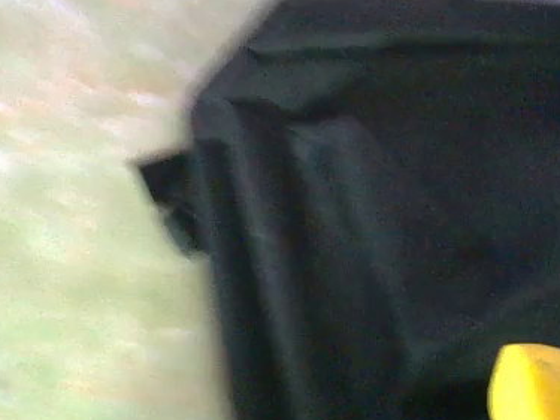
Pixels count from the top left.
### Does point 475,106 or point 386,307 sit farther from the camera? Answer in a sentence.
Point 475,106 sits farther back.

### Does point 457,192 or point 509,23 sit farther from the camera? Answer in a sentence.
Point 509,23 sits farther back.

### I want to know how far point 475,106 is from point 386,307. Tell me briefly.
Roughly 0.122 meters.

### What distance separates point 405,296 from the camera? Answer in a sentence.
It's about 0.250 meters away.

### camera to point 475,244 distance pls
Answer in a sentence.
I'd say 0.280 meters.

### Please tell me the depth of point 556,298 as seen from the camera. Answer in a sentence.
The camera is 0.263 meters from point 556,298.

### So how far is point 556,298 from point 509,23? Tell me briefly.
About 0.158 meters.

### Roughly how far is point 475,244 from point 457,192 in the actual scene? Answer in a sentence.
The distance is about 0.025 meters.

